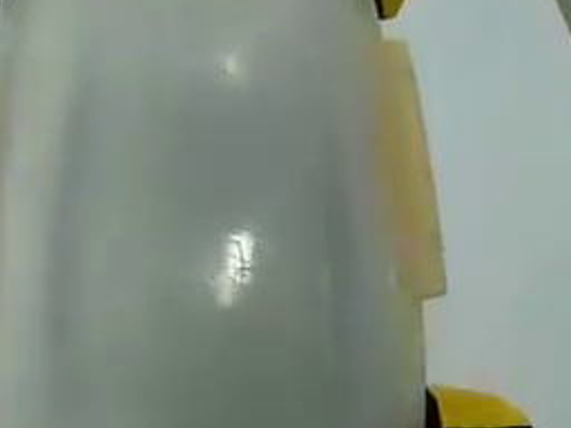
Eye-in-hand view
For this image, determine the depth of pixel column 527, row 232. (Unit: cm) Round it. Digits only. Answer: 18
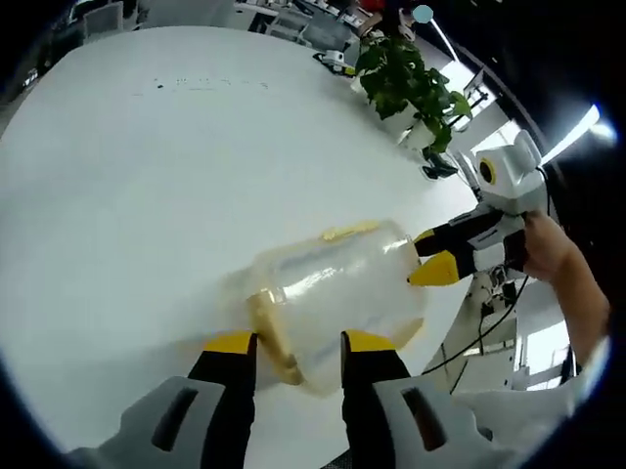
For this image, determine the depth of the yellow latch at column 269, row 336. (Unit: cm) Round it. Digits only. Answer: 12
